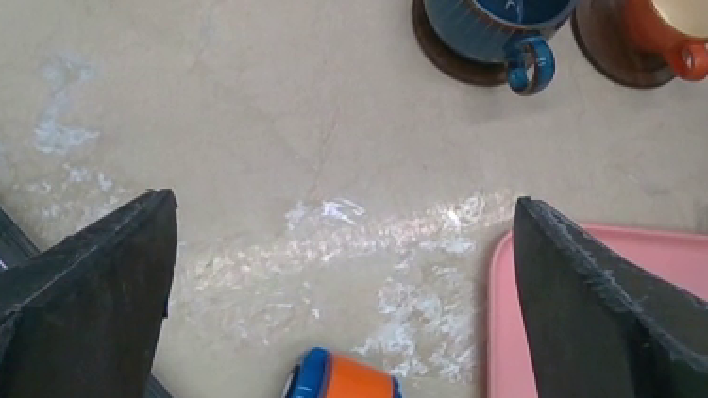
Which thirds line would the orange cup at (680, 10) have to cross the centre of the frame to reach: left or right?
left
If the camera rolled a half turn around its lens axis, which side of the image would the dark coaster at (601, 34) be on, right or left?
left
If I flick the orange cup sideways toward whichever left-or-right border of the image is farthest, does it go right or left?
left
